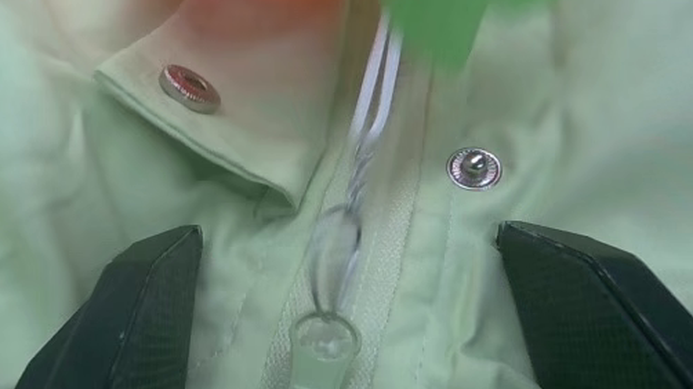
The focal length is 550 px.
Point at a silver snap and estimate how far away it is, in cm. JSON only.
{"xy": [189, 88], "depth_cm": 9.9}
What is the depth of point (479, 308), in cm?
9.4
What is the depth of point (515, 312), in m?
0.097
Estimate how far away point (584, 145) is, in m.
0.105
